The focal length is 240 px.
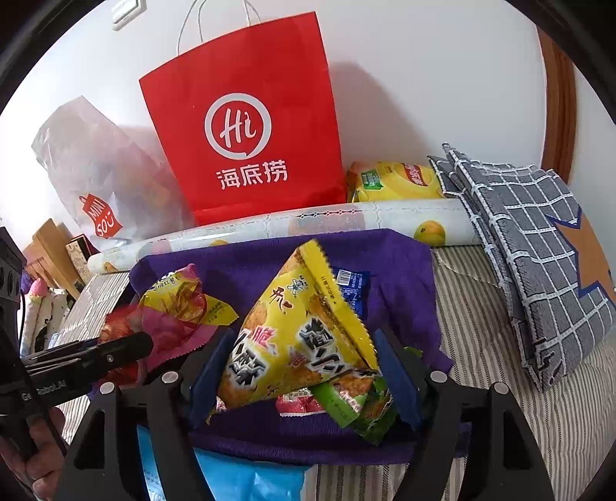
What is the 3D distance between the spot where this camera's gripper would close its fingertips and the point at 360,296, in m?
0.094

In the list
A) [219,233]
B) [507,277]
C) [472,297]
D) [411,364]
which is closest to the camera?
[411,364]

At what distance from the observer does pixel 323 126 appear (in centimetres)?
21.9

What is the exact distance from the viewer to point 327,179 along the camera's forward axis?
26.5 centimetres

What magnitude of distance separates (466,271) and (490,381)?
0.432 feet

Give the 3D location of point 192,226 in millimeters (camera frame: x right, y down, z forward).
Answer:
(-188, -69, 364)

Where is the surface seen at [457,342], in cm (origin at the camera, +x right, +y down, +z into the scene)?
(13.7, 6.6, 17.2)

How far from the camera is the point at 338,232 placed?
247mm

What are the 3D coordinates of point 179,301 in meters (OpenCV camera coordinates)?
(-0.111, 0.030, 0.190)

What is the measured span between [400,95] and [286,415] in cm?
42.9

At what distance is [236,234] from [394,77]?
333 mm

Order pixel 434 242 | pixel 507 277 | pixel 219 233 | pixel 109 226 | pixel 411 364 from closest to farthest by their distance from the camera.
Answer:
1. pixel 411 364
2. pixel 507 277
3. pixel 434 242
4. pixel 219 233
5. pixel 109 226

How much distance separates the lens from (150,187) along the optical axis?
29.5 cm

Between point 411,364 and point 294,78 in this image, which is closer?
point 411,364

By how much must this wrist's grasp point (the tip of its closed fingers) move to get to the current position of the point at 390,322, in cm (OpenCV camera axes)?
(7.3, 1.0, 6.0)

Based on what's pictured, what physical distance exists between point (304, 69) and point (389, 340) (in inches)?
9.54

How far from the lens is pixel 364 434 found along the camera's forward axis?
112 millimetres

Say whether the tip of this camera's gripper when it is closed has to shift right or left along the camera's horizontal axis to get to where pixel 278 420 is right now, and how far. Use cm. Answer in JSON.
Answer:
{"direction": "left", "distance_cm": 2.0}

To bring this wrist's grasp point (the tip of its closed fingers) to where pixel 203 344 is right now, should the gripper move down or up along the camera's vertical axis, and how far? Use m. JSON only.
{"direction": "down", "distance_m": 0.033}

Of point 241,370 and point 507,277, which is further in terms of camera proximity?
point 507,277

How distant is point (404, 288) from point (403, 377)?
4.99 inches

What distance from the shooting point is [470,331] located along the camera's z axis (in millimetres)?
176

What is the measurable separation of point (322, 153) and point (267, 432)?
10.76 inches

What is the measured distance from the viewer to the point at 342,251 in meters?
0.244

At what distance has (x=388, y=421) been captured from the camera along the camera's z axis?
11.3cm

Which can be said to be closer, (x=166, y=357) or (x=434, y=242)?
(x=166, y=357)

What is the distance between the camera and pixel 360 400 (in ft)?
0.318
